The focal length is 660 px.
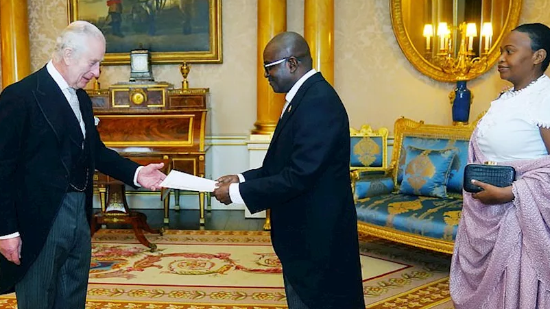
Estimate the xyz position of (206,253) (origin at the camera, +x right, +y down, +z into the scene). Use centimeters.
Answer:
(-56, 82, 539)

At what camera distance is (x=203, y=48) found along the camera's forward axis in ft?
24.2

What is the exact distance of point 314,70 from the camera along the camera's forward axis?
8.50ft

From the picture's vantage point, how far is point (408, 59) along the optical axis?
737cm

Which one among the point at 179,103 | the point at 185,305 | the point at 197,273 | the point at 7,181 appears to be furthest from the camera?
the point at 179,103

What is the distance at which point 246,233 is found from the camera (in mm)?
6186

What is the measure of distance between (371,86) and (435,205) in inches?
103

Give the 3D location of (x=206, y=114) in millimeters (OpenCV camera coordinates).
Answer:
(-758, -448, 7292)

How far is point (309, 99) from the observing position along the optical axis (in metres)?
2.43

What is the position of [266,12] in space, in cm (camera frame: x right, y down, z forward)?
(-10, -148, 697)

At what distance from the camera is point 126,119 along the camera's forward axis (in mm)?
6762

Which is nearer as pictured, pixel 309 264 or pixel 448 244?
pixel 309 264

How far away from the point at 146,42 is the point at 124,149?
156cm

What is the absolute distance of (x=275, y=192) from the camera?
2422 millimetres

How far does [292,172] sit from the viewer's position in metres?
2.40

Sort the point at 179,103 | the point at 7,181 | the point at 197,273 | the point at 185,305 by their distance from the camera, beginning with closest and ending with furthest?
the point at 7,181 < the point at 185,305 < the point at 197,273 < the point at 179,103

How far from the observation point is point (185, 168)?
6.45m

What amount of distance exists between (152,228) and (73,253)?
128 inches

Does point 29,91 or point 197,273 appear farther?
point 197,273

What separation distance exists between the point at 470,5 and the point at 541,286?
205 inches

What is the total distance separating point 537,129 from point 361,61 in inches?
197

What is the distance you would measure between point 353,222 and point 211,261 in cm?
278

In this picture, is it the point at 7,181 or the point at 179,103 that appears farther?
the point at 179,103
